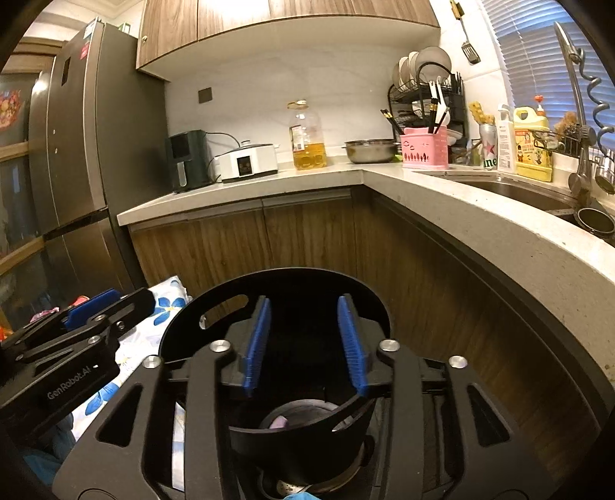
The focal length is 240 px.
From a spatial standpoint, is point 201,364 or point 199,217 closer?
point 201,364

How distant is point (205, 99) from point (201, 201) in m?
0.811

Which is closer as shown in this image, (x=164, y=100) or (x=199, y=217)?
(x=199, y=217)

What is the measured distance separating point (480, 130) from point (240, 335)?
0.968m

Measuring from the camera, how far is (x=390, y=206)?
55.5cm

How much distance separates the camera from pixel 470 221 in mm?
198

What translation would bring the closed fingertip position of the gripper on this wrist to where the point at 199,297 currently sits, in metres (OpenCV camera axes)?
(-0.130, 0.028, 0.132)

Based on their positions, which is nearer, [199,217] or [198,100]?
[199,217]

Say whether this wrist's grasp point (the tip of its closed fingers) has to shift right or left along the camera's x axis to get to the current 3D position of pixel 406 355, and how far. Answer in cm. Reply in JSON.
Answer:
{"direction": "right", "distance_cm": 3.6}

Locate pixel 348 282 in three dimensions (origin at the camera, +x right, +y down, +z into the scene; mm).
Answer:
(51, 44, 265)

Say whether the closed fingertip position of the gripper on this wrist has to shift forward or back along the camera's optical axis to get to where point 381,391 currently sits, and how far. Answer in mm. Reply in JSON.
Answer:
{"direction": "back", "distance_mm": 63}

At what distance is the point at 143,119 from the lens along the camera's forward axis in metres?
0.874

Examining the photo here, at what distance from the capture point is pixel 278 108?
1.122 metres

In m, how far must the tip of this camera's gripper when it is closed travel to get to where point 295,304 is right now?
0.191

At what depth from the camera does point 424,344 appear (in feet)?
1.273

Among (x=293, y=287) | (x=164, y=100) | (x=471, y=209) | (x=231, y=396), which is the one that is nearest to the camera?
(x=231, y=396)

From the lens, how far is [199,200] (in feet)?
2.414

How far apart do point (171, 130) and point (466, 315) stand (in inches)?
61.76

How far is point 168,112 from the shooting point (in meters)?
1.092

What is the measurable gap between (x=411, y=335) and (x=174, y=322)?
0.473 m

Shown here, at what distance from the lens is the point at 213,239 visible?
0.800 meters

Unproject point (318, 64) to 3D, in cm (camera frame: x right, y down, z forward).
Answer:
(7.5, -101.1, 102.6)

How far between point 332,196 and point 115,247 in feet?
2.886

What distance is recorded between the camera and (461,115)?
735 mm

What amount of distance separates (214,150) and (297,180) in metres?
0.754

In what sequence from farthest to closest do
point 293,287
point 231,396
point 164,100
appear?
point 164,100 > point 293,287 > point 231,396

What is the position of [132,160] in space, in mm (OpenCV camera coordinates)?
(-815, -400, 832)
